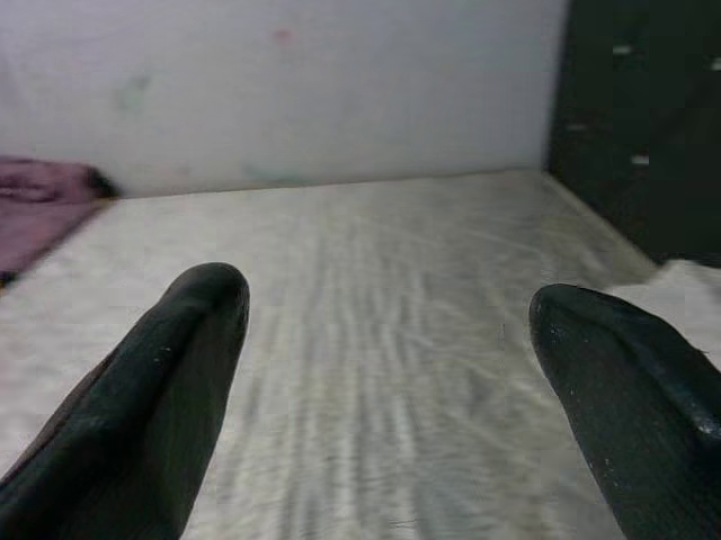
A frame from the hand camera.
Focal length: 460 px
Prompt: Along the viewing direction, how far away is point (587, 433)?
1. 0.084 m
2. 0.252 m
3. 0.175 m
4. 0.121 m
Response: 1

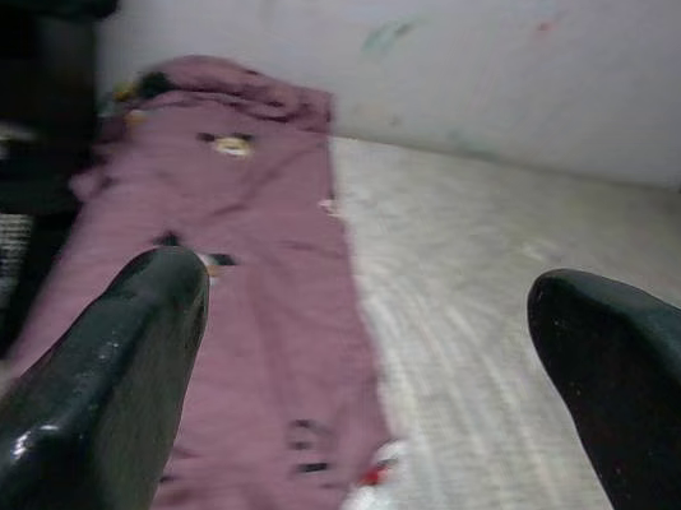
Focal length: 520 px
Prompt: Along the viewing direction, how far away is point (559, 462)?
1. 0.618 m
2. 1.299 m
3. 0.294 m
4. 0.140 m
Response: 1

